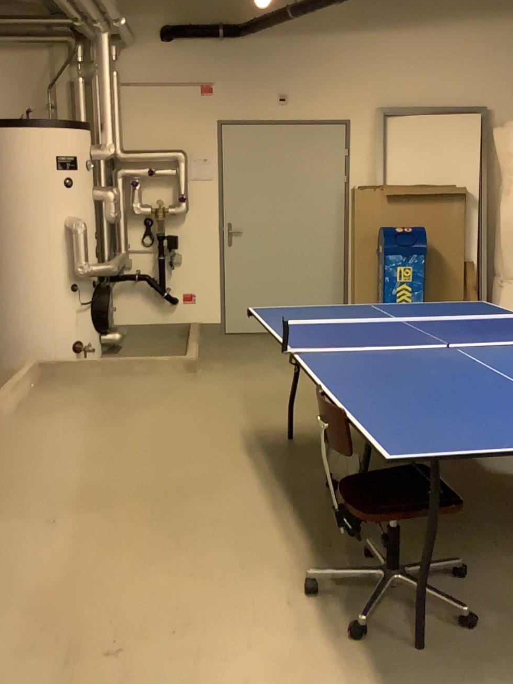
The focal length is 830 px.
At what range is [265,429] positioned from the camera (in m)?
4.97

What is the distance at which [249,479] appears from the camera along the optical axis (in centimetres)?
421

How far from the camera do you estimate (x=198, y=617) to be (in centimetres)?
297

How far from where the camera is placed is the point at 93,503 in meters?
3.95

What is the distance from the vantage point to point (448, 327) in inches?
150

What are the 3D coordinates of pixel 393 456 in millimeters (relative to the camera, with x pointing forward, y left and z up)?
(2470, -407, -339)

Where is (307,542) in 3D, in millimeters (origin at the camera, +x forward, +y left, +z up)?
(3539, -218, -845)

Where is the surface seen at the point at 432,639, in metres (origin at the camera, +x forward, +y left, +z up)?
(2.80, -0.59, -1.00)

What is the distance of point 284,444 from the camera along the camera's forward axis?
4698mm

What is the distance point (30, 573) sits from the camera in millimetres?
3270

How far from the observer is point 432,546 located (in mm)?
3496

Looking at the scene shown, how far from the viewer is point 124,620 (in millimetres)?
2941

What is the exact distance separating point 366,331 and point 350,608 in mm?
1259
